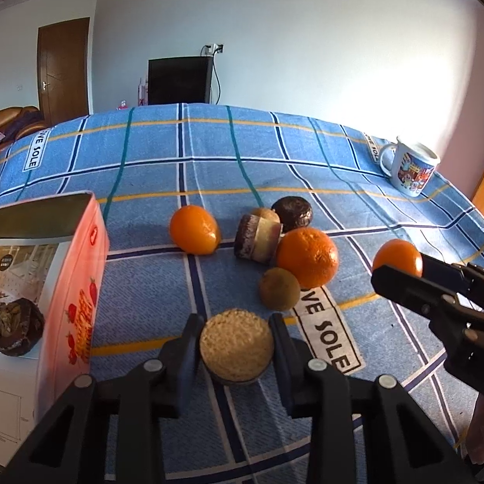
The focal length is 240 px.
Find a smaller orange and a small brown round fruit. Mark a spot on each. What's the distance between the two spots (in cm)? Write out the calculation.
Smaller orange: at (195, 229), depth: about 16.4 cm
Small brown round fruit: at (278, 288), depth: about 14.4 cm
Gap in the image plane: about 6.7 cm
Depth gap = 16.4 - 14.4 = 2.0 cm
Total distance = sqrt(gap in the image plane^2 + depth gap^2) = sqrt(6.7^2 + 2.0^2) = 7.0 cm
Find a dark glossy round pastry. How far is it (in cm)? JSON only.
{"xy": [292, 214], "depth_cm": 20.4}
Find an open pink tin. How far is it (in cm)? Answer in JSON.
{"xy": [83, 274], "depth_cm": 12.0}
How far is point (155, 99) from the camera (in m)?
1.579
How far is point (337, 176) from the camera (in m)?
0.333
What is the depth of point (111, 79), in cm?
216.0
